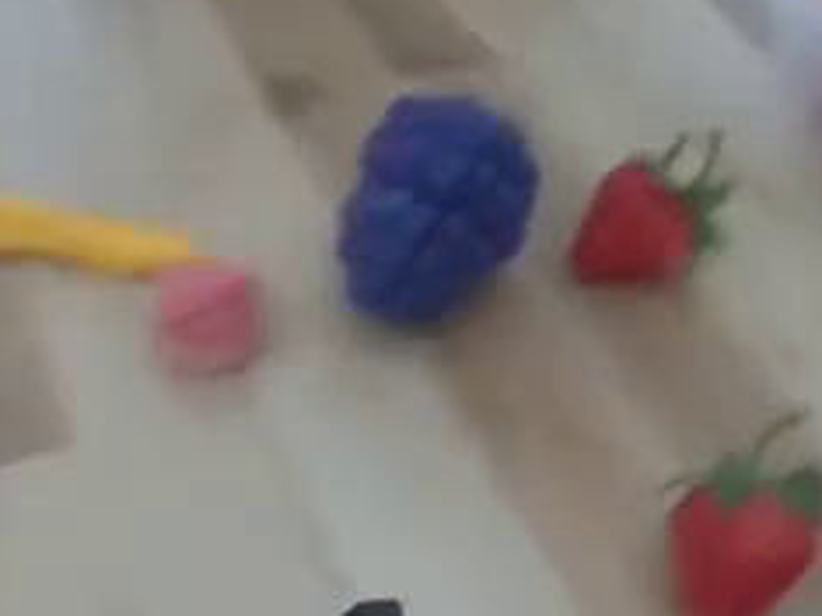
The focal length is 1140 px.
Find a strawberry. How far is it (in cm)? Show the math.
Position in the image: (645, 225)
Edges: (589, 206), (715, 206)
Size in pixels = 715 − 589 = 126 px
Actual size ≈ 3.5 cm
Distance = focal length × actual size / size in pixels = 1140 × 3.5 / 126 = 31.7 cm
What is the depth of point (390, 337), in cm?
30.5
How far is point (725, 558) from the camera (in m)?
0.244
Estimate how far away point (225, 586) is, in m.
0.252
